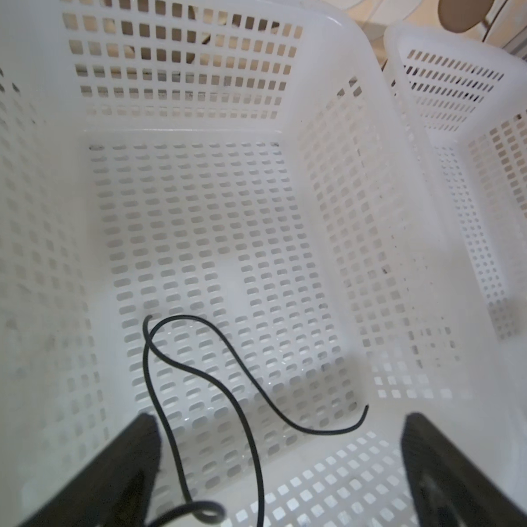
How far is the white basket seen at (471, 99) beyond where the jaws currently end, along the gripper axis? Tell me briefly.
35.7 cm or so.
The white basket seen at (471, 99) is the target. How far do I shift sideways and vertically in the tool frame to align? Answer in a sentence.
You'd move 24.7 cm to the right and 9.4 cm up.
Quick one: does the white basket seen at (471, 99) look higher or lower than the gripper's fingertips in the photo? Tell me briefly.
The white basket seen at (471, 99) is higher in the photo.
